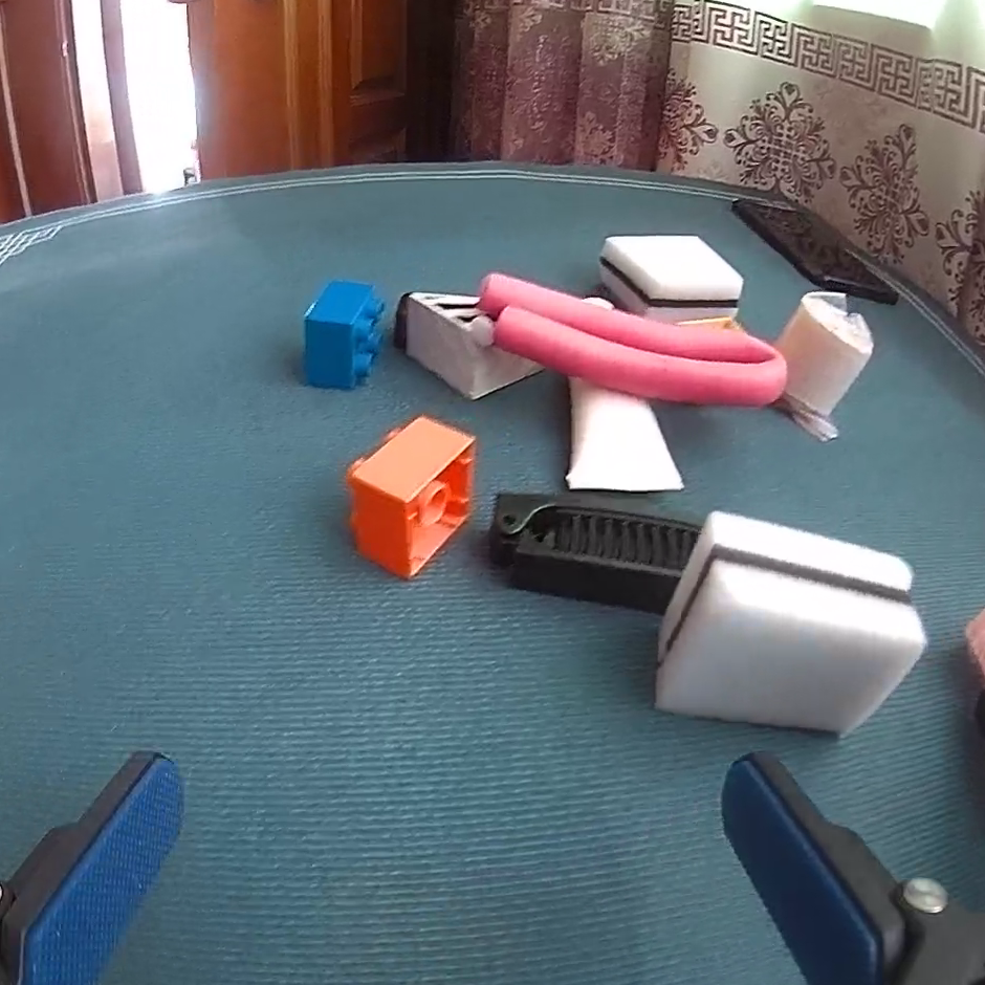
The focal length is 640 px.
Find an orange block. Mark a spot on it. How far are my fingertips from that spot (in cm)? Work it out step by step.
Where the fingertips would meet: at (449, 739), depth ~ 13.1 cm
Orange block: at (408, 491), depth ~ 16.0 cm
Forward = object depth - fingertip depth = 16.0 - 13.1 = 2.9 cm
Right of the fingertips ~ -1.0 cm
Down from the fingertips ~ -5.5 cm
Total distance = sqrt(forward**2 + right**2 + down**2) = sqrt(2.9**2 + (-1.0)**2 + (-5.5)**2) = 6.3 cm
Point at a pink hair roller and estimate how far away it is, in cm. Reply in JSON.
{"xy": [629, 354], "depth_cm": 20.2}
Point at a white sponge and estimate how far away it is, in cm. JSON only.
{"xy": [780, 629], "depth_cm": 12.5}
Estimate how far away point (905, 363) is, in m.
0.291
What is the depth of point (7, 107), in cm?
75.0
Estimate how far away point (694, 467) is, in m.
0.217
